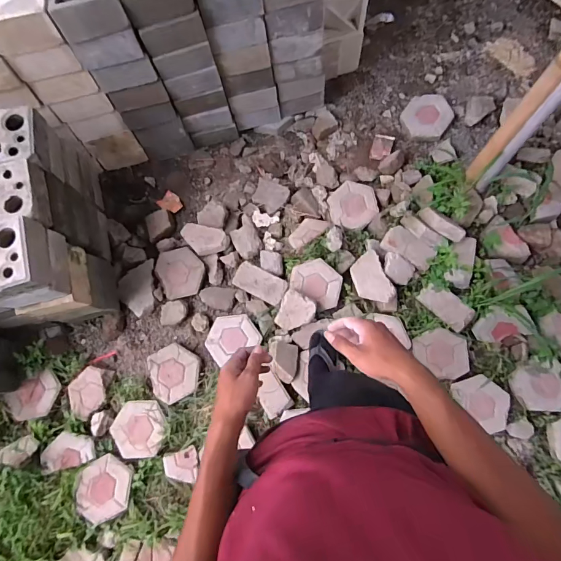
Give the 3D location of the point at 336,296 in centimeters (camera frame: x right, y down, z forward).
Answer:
(22.2, 6.5, 150.8)

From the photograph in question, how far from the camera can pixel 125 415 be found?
1.408m

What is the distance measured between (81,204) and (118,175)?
36.0cm

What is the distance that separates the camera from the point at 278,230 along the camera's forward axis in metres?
1.621

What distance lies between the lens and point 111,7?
3.592 feet

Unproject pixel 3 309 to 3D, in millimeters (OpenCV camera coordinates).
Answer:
(-881, 91, 1202)

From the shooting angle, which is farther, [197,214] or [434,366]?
[197,214]

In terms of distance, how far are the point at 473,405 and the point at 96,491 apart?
1.397 meters

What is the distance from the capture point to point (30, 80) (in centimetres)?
124.5

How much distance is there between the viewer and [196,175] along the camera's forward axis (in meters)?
1.698

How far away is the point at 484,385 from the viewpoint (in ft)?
4.604

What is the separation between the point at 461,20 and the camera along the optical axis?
73.73 inches

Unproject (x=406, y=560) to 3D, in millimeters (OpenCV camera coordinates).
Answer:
(80, 178, 240)

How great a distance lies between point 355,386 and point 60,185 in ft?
3.917

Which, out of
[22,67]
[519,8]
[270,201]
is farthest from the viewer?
[519,8]

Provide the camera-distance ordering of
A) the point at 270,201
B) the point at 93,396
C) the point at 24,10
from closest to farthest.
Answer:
the point at 24,10, the point at 93,396, the point at 270,201

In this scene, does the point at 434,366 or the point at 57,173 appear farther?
the point at 434,366

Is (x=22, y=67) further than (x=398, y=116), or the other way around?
(x=398, y=116)

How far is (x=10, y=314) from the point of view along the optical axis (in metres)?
1.266

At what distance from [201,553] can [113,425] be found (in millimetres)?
1151

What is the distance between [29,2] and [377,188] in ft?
4.436

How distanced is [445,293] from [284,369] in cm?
70.4

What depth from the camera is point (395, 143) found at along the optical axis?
1698 millimetres
